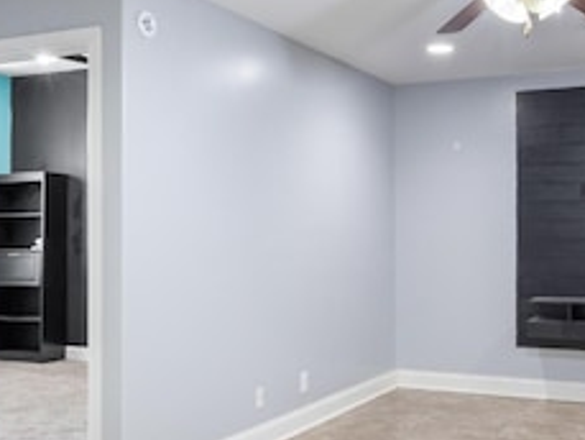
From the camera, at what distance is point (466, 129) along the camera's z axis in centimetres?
603

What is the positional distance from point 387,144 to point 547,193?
4.31 feet

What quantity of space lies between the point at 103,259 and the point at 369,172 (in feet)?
8.89

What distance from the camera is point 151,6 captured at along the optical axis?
3.78m

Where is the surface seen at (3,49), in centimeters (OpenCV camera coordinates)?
(-137, -82, 399)

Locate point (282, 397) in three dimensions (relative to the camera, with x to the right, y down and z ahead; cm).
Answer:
(-4, 107, 477)

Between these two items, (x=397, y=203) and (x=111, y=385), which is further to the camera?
(x=397, y=203)

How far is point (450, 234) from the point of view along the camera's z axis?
609 centimetres

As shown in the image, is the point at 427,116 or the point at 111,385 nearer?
the point at 111,385

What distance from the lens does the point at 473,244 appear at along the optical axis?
6.00m

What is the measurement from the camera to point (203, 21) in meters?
4.11

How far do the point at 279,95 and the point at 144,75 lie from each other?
1.21 meters

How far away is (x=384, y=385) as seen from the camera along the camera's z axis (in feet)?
19.9

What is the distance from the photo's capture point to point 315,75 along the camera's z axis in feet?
17.0

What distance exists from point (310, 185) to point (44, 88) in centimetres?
422

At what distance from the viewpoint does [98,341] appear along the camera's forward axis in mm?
3669

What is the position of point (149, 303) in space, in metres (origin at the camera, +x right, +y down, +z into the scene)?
(-0.65, 0.39, 3.75)

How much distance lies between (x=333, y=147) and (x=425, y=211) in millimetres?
1198

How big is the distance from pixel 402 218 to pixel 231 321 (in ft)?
7.81

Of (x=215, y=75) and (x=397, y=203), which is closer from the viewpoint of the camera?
(x=215, y=75)

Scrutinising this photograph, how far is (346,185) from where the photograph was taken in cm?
557
